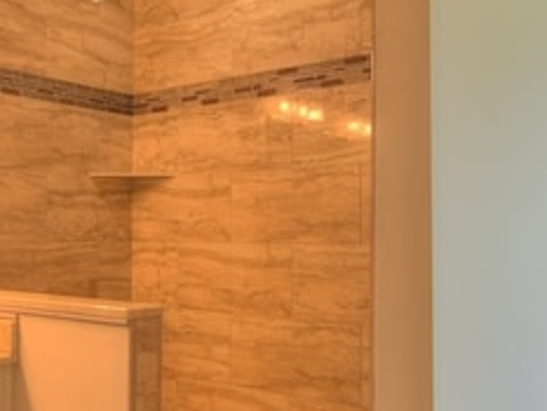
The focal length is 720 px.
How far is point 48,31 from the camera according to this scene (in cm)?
314

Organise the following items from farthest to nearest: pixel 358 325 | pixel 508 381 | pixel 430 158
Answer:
pixel 358 325
pixel 508 381
pixel 430 158

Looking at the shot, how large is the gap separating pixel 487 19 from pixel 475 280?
0.63 m

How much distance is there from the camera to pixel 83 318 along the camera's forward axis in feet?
6.64

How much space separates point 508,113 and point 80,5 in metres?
2.17

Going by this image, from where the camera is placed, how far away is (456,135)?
1593 millimetres

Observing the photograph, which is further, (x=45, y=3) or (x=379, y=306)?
(x=45, y=3)

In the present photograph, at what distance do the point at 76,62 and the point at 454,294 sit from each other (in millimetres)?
2332

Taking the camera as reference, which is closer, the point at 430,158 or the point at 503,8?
the point at 430,158

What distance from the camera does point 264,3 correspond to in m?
3.21

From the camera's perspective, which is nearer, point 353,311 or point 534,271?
point 534,271

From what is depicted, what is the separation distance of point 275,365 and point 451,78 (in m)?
1.79

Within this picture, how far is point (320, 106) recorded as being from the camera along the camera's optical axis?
3030 millimetres

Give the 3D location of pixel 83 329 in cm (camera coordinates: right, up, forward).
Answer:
(-56, -37, 203)

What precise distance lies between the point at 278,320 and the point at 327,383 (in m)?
0.33

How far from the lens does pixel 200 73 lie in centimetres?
338

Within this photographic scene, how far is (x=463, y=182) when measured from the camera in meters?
1.62

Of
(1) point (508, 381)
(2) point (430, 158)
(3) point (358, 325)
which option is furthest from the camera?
(3) point (358, 325)

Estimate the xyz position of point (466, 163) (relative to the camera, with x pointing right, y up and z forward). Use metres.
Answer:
(0.41, 0.09, 1.64)

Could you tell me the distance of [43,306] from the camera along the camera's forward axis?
2.13m

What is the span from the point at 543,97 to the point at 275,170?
1196 millimetres

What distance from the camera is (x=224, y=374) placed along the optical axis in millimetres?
3203

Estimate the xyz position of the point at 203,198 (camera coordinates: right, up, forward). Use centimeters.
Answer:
(-34, 3, 333)
